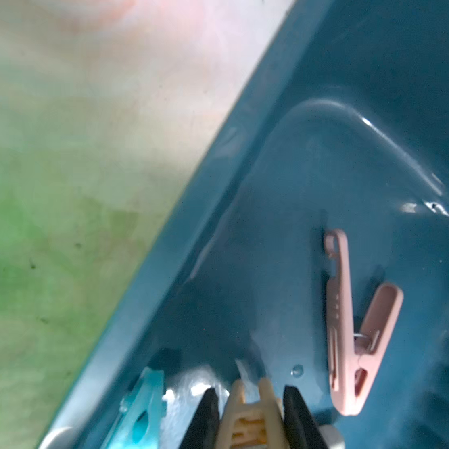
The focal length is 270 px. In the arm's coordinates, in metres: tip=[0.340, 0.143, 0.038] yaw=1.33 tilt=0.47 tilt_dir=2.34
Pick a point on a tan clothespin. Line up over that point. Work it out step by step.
Tan clothespin: at (249, 429)
Spot straight below the gripper: (246, 399)
Gap right in the image ≈ -0.003 m
Gap up in the image ≈ 0.000 m
Image right, in the arm's axes = (cos(yaw), sin(yaw)) = (cos(1.33), sin(1.33)) = (0.238, 0.971)
Image up, in the arm's axes = (-sin(yaw), cos(yaw)) = (-0.971, 0.238)
Move = gap right · image right + gap up · image up = -0.003 · (0.238, 0.971) + 0.000 · (-0.971, 0.238) = (-0.001, -0.003) m
New position = tip + move = (0.340, 0.143) + (-0.001, -0.003) = (0.339, 0.140) m
Length of the move = √((-0.001)² + (-0.003)²) = 0.003 m
Already lined up (within 0.02 m)? 0.003 < 0.02, so yes
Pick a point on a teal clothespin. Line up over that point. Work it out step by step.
Teal clothespin: at (138, 419)
Spot straight below the gripper: (246, 399)
Gap right in the image ≈ -0.038 m
Gap up in the image ≈ -0.009 m
Image right, in the arm's axes = (cos(yaw), sin(yaw)) = (cos(1.33), sin(1.33)) = (0.238, 0.971)
Image up, in the arm's axes = (-sin(yaw), cos(yaw)) = (-0.971, 0.238)
Move = gap right · image right + gap up · image up = -0.038 · (0.238, 0.971) + (-0.009) · (-0.971, 0.238) = (0.000, -0.039) m
New position = tip + move = (0.340, 0.143) + (0.000, -0.039) = (0.340, 0.104) m
Length of the move = √(0.000² + (-0.039)²) = 0.039 m
Already lined up (within 0.02 m)? 0.039 ≥ 0.02, so no
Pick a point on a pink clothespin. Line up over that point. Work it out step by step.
Pink clothespin: at (341, 340)
Spot straight below the gripper: (246, 399)
Gap right in the image ≈ 0.047 m
Gap up in the image ≈ 0.010 m
Image right, in the arm's axes = (cos(yaw), sin(yaw)) = (cos(1.33), sin(1.33)) = (0.238, 0.971)
Image up, in the arm's axes = (-sin(yaw), cos(yaw)) = (-0.971, 0.238)
Move = gap right · image right + gap up · image up = 0.047 · (0.238, 0.971) + 0.010 · (-0.971, 0.238) = (0.001, 0.048) m
New position = tip + move = (0.340, 0.143) + (0.001, 0.048) = (0.341, 0.191) m
Length of the move = √(0.001² + 0.048²) = 0.048 m
Already lined up (within 0.02 m)? 0.048 ≥ 0.02, so no
